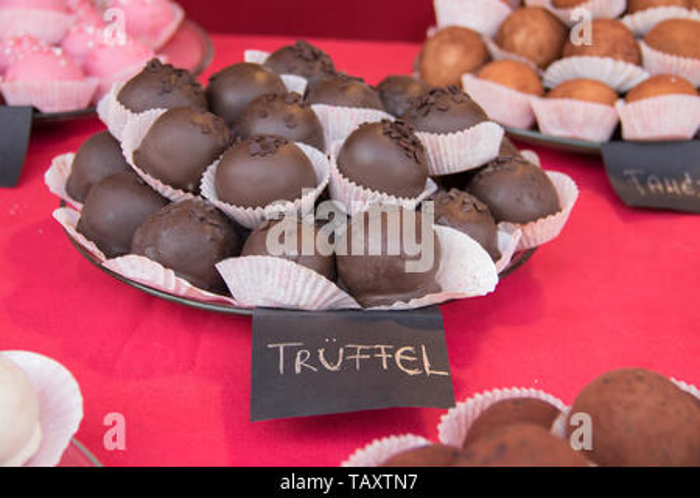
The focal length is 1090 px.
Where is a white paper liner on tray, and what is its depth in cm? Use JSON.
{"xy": [274, 207], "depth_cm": 44.6}
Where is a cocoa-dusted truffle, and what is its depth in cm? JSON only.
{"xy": [189, 241], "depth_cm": 43.4}
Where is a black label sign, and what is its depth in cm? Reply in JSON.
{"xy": [347, 361], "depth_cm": 40.8}
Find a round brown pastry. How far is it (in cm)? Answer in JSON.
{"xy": [520, 448], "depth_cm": 31.0}
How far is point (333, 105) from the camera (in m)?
0.508
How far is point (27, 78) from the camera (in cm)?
58.6
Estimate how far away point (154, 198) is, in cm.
46.5
